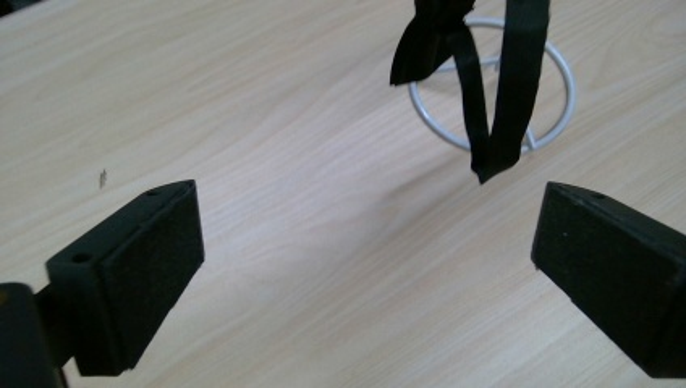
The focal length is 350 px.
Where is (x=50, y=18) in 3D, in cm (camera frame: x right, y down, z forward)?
(-28.5, -17.2, 34.1)

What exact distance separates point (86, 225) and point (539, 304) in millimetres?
340

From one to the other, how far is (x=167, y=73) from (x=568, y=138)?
34.9 centimetres

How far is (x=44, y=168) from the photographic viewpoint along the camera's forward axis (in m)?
0.287

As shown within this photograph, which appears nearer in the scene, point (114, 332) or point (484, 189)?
point (114, 332)

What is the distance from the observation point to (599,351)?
0.755 ft

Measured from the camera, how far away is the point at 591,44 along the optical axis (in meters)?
0.314

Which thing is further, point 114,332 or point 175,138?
point 175,138

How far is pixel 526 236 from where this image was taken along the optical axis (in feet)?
0.841

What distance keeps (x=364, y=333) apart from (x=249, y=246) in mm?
103

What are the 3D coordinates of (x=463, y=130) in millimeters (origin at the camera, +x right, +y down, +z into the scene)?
(98, -52, 286)

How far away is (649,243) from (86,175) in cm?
34.6

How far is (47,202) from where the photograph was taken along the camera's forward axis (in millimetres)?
278

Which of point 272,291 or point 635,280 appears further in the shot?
point 272,291

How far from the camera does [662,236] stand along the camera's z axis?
66 millimetres

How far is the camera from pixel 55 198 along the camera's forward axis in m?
0.278

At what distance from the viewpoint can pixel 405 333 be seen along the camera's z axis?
9.33 inches
